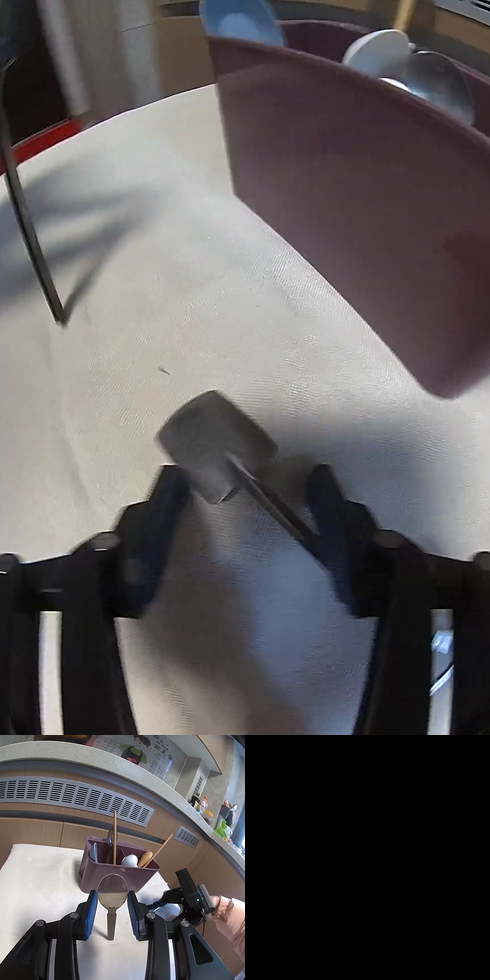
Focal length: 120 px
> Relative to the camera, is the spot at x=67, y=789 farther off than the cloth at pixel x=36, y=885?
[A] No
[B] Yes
B
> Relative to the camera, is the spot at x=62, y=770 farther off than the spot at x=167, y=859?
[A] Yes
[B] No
B
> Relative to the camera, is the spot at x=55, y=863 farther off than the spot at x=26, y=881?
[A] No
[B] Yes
B
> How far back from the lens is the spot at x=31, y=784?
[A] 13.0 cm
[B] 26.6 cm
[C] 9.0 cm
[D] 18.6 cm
D
